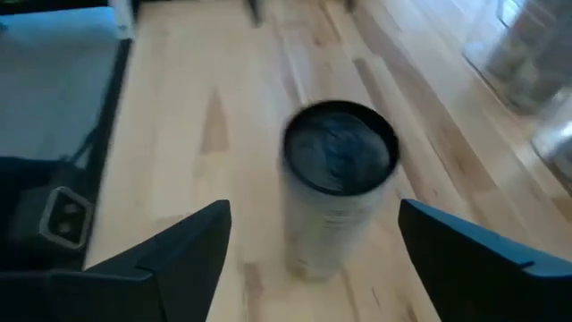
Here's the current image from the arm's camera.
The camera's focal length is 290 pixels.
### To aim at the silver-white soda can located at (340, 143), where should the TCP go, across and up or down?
1.3 centimetres right, then 1.4 centimetres up

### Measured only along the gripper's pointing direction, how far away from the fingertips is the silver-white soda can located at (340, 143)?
~4.1 centimetres

